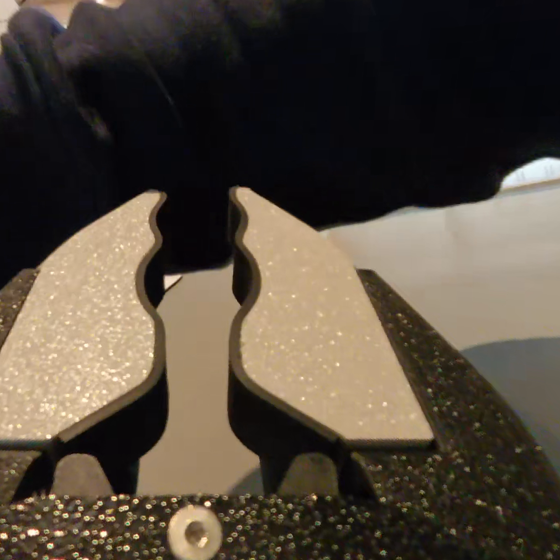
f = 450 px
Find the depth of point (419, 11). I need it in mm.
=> Maybe 138 mm.
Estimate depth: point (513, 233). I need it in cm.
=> The camera is 41 cm from point (513, 233).
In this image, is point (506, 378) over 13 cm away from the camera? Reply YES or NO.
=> YES
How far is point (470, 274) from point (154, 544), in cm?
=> The distance is about 36 cm.
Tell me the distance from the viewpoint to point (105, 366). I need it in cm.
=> Around 7 cm.
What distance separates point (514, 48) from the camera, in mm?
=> It's roughly 148 mm from the lens.
